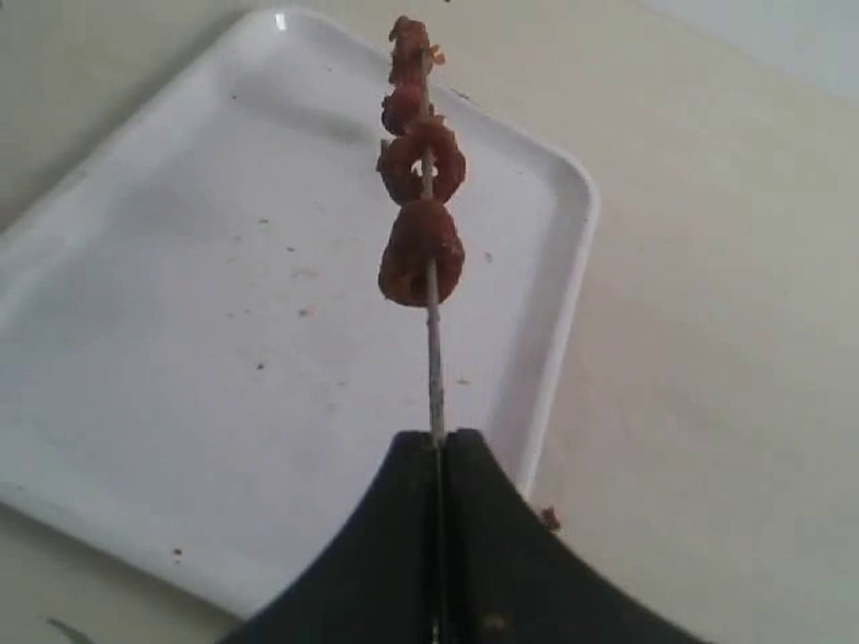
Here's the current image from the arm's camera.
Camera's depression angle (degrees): 53
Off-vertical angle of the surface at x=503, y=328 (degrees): 89
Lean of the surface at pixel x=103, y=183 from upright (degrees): 60
